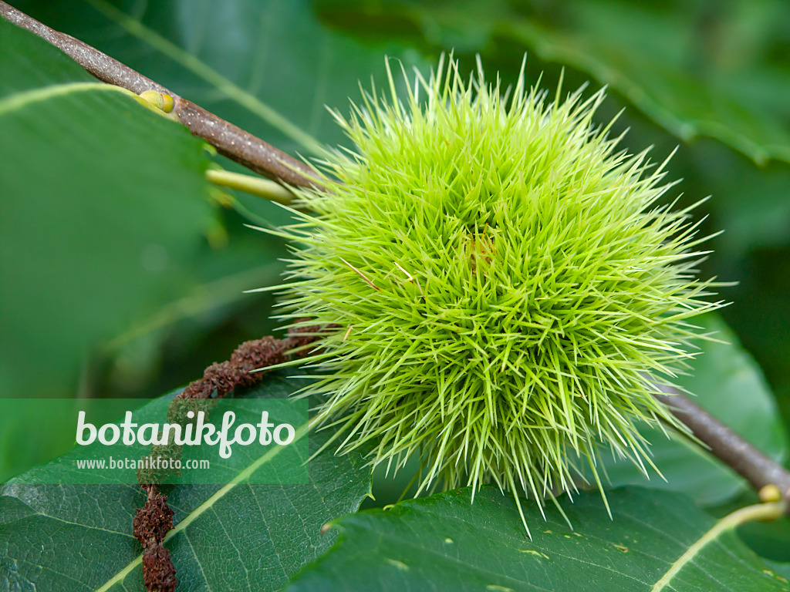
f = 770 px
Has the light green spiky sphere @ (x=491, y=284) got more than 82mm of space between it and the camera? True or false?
True
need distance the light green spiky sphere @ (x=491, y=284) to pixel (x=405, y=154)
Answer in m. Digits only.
0.025
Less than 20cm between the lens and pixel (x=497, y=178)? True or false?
True
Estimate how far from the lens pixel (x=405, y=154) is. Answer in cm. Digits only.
11.6
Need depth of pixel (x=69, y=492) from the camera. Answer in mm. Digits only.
115
